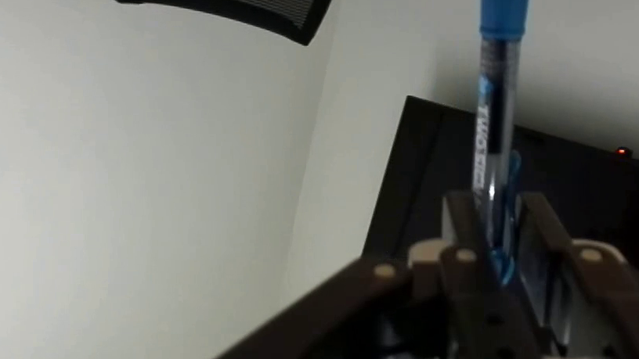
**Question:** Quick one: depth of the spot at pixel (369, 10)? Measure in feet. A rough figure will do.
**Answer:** 6

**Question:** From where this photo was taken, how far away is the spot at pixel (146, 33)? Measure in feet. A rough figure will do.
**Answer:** 5

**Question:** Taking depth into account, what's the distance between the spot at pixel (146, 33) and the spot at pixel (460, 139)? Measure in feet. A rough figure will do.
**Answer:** 3

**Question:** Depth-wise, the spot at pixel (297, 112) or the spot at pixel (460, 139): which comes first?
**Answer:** spot at pixel (460, 139)

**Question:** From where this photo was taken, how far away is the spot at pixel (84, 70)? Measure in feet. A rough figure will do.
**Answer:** 5

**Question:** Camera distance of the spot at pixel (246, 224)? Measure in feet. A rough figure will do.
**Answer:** 7

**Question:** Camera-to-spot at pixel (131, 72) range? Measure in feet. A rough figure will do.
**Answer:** 5

